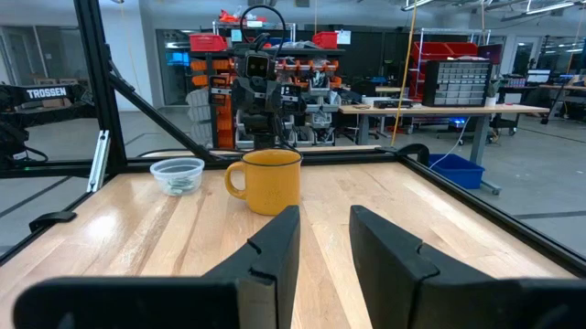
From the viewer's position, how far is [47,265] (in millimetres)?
379

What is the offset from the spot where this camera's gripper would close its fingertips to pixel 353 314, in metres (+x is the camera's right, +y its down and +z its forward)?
(0.051, 0.136, 0.196)

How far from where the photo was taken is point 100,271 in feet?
1.208

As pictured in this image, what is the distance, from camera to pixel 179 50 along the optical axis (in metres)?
4.848

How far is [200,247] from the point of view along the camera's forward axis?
0.421 m

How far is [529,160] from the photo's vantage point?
3.522 meters

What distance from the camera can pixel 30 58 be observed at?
4.447m

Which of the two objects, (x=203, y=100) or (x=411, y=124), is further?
(x=411, y=124)

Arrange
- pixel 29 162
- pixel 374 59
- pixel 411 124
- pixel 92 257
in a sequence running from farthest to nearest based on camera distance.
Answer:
pixel 411 124
pixel 374 59
pixel 29 162
pixel 92 257

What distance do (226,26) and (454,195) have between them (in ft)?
10.781

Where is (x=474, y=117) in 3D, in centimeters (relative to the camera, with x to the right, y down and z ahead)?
(217.3, -58.8, 354.3)

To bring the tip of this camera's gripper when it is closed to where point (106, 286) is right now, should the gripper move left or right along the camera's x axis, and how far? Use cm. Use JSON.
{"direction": "left", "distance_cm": 3.3}

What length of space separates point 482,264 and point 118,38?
220.39 inches

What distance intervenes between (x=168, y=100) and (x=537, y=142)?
584.8 centimetres

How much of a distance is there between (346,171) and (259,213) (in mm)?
303

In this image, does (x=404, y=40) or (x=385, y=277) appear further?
(x=404, y=40)

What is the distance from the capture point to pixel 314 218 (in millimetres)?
501

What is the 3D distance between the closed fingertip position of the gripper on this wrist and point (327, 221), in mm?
395

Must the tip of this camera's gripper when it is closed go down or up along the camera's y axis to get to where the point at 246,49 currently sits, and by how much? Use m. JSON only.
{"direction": "up", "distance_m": 0.267}

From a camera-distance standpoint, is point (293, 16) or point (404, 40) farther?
point (293, 16)

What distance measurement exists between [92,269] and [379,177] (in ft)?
1.842

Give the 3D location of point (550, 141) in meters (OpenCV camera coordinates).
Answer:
(3.811, -0.371, 4.359)

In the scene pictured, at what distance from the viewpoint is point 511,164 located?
338.5 cm

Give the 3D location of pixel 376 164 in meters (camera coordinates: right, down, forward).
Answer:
(0.218, -0.003, 0.783)

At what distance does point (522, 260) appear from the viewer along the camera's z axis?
1.283ft

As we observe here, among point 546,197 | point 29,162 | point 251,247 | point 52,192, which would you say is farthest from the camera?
point 52,192
